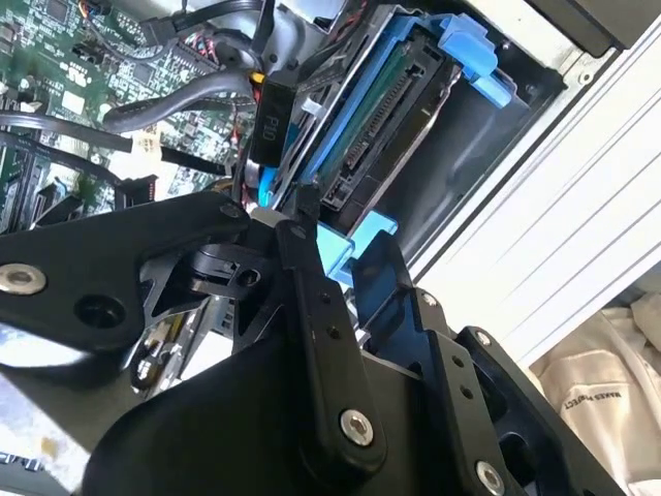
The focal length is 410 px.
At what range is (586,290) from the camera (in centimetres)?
41.3

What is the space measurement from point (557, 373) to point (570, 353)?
0.133 feet

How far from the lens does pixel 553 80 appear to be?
5.96 inches

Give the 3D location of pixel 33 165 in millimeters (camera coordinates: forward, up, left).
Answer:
(310, 62, 227)

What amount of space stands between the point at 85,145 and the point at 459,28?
28.0cm

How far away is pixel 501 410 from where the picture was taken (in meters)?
0.10

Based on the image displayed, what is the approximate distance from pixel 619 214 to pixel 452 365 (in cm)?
36.8

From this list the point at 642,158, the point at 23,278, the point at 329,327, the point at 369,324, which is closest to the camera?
the point at 23,278

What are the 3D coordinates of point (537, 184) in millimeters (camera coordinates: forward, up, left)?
(349, 54, -179)

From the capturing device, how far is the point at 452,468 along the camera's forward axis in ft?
0.22

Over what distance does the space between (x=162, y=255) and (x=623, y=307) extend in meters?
0.79

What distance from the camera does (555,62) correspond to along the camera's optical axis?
14.2 cm

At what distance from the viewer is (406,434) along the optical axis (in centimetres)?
7.5

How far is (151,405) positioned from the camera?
0.06 metres

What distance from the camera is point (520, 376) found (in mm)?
103

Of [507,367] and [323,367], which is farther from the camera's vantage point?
[507,367]
